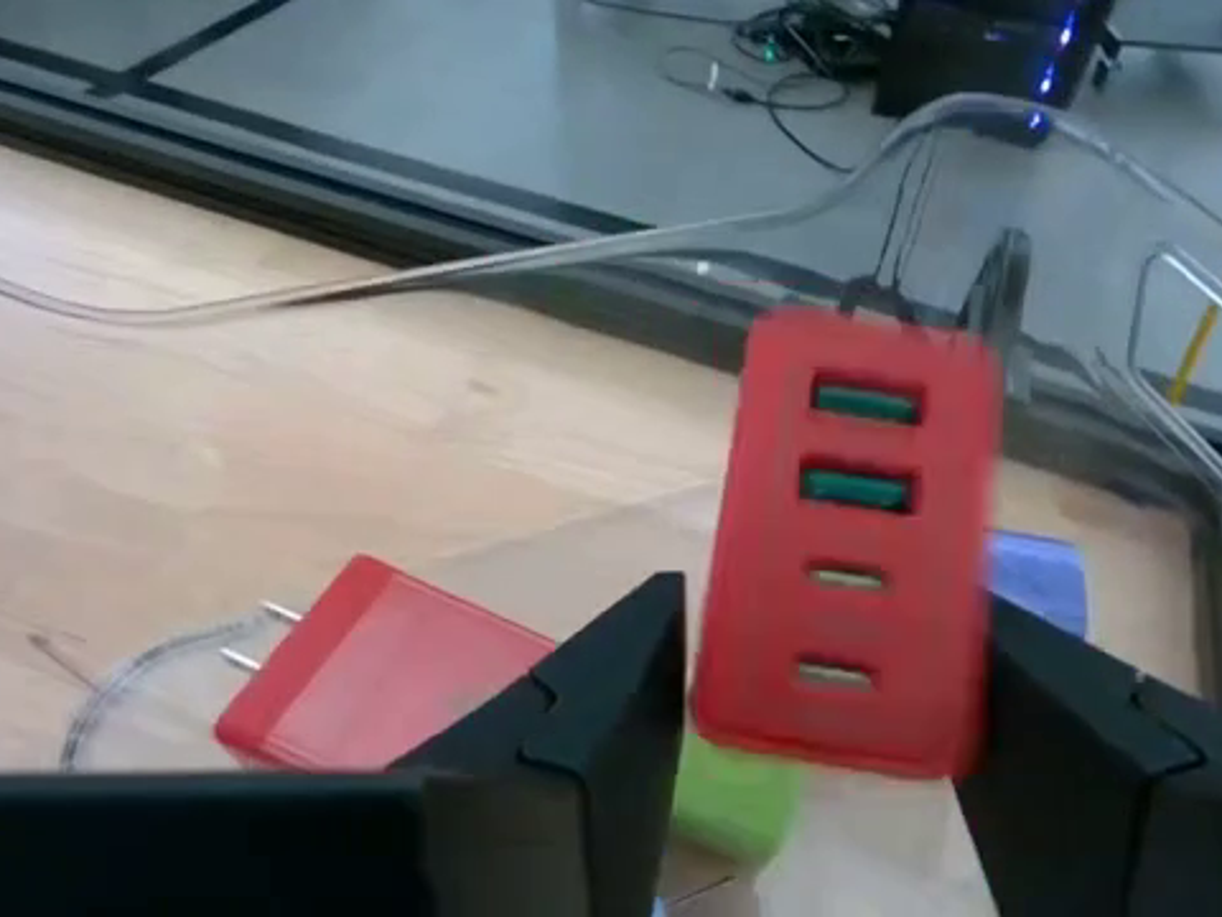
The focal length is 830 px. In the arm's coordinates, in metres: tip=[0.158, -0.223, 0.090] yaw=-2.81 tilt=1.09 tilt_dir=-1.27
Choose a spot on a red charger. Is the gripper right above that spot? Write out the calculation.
Red charger: at (851, 541)
Going straight down, the gripper lands at: (801, 604)
Offset right in the picture: about 0.001 m
Offset up in the picture: about -0.010 m (as if seen from straight overhead; perspective puts the point's pixel above the landing spot)
Picture right, in the arm's axes = (cos(yaw), sin(yaw)) = (cos(-2.81), sin(-2.81)) = (-0.946, -0.326)
Picture up, in the arm's axes = (-sin(yaw), cos(yaw)) = (0.326, -0.946)
Move = offset right * picture right + offset up * picture up = 0.001 * (-0.946, -0.326) + (-0.010) * (0.326, -0.946) = (-0.004, 0.009) m
Target = tip + move = (0.158, -0.223) + (-0.004, 0.009) = (0.154, -0.214) m
Length of the move = sqrt((-0.004)^2 + 0.009^2) = 0.010 m
Lined up (within 0.02 m)? 0.010 < 0.02, so yes
